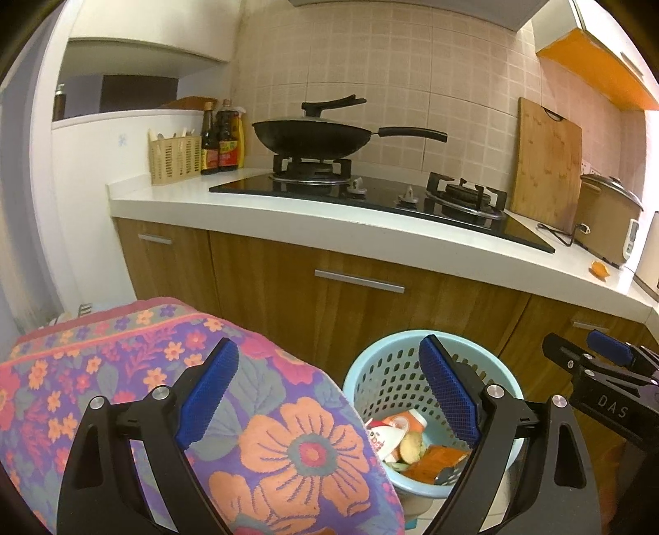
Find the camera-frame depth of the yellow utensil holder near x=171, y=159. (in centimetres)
59.5 centimetres.

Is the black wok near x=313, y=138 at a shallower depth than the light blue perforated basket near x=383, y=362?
No.

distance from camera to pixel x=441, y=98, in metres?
0.656 metres.

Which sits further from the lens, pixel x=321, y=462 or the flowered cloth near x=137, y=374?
The flowered cloth near x=137, y=374.

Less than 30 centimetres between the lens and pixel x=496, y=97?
No.

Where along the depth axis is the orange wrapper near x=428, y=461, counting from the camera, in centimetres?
29.4 centimetres.

